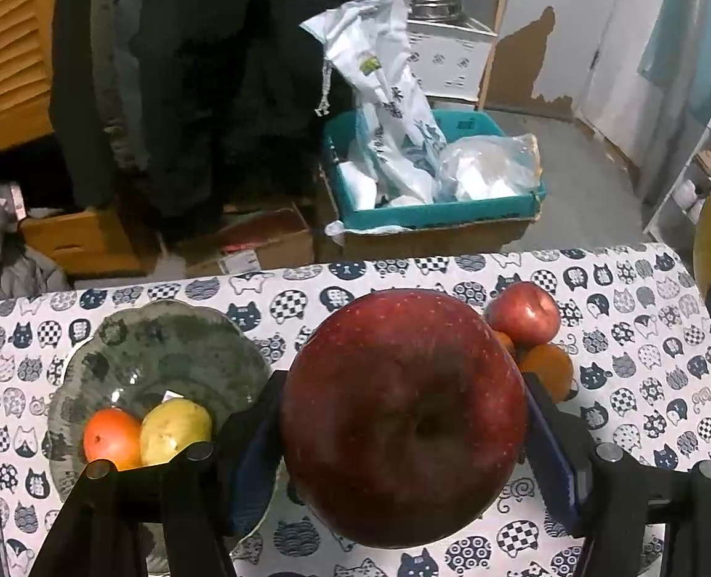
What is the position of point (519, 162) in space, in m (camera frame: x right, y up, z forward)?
(0.265, 0.207, 0.551)

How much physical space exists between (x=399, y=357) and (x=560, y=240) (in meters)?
1.153

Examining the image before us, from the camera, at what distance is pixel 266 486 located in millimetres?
86

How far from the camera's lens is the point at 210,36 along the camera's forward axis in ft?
1.247

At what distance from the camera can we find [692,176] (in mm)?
838

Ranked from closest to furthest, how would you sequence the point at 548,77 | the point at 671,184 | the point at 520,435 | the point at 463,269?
1. the point at 520,435
2. the point at 463,269
3. the point at 671,184
4. the point at 548,77

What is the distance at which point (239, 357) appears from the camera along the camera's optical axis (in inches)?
12.92

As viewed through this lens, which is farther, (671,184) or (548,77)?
(548,77)

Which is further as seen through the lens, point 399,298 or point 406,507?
point 399,298

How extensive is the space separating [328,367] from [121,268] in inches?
36.00

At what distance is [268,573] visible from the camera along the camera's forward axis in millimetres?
236

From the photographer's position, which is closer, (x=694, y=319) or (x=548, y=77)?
(x=694, y=319)

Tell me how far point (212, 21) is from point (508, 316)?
50.1cm

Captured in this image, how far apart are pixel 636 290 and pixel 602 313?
0.087 m

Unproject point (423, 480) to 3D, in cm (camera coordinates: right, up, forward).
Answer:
(1.4, -4.2, 7.4)

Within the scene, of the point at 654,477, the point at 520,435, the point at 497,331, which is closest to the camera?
the point at 654,477

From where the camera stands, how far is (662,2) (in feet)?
2.802

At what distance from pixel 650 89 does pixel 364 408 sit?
1.926 metres

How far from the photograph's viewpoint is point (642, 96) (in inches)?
46.98

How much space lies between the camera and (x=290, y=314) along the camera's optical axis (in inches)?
14.72

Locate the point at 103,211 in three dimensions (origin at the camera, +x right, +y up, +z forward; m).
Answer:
(-0.549, 0.156, 0.670)

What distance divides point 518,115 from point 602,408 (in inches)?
65.14

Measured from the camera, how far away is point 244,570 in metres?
0.237
